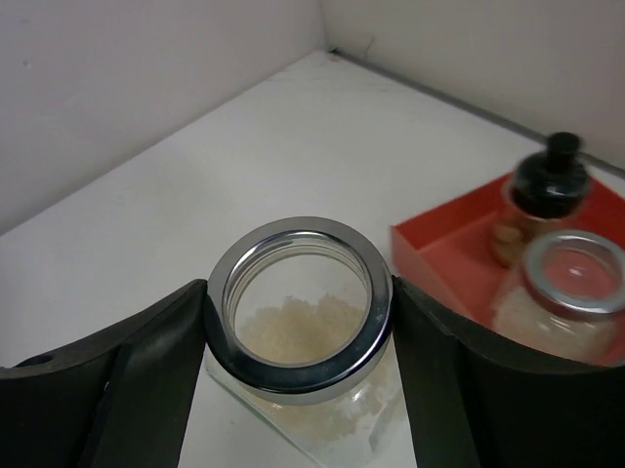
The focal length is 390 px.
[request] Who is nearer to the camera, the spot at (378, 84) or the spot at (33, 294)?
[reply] the spot at (33, 294)
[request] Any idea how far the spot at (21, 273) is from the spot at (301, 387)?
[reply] about 21.2 in
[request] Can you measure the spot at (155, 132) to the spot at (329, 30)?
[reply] about 14.3 in
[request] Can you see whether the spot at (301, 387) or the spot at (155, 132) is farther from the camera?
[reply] the spot at (155, 132)
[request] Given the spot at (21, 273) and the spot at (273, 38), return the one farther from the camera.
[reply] the spot at (273, 38)
